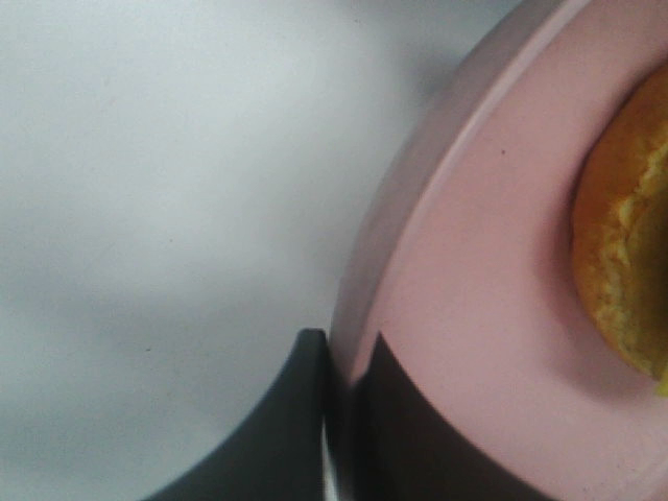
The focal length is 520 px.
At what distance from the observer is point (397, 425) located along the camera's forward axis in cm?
7.8

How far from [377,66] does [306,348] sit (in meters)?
0.145

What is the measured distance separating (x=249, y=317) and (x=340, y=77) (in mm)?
106

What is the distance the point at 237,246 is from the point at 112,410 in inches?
3.12

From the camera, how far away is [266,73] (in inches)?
7.67

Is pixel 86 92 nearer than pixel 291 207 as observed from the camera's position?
Yes

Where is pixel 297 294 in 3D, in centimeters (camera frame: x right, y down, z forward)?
(-1.6, 2.8, 22.8)

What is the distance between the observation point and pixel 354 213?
0.753 feet

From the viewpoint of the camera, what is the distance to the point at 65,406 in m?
0.195

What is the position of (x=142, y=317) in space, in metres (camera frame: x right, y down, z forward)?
(-0.073, 0.033, 0.199)

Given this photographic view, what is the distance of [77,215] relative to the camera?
179 millimetres

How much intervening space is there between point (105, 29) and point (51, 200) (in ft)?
0.192

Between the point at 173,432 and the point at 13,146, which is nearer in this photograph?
the point at 13,146

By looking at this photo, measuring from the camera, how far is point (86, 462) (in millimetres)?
205

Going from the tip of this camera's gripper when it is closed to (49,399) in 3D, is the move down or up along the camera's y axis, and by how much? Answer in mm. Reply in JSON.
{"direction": "down", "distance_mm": 30}

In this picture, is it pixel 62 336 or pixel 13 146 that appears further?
pixel 62 336

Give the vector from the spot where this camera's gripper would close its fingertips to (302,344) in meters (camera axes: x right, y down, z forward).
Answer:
(-0.007, -0.008, -0.014)

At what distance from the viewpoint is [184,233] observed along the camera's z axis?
197 mm

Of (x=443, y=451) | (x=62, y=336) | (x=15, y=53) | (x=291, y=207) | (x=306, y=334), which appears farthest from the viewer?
(x=291, y=207)

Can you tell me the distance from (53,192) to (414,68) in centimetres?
14.8

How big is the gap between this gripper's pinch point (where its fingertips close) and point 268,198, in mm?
102

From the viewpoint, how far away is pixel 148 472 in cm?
21.9

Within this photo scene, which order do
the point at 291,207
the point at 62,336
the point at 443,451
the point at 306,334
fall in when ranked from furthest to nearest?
the point at 291,207 > the point at 62,336 > the point at 306,334 > the point at 443,451

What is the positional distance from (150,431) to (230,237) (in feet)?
0.283

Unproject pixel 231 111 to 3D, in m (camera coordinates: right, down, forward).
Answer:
(-0.038, -0.044, 0.192)

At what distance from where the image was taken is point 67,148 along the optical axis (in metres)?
0.172

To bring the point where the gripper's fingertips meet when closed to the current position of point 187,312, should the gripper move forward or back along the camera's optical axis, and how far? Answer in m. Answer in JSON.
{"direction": "forward", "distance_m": 0.086}
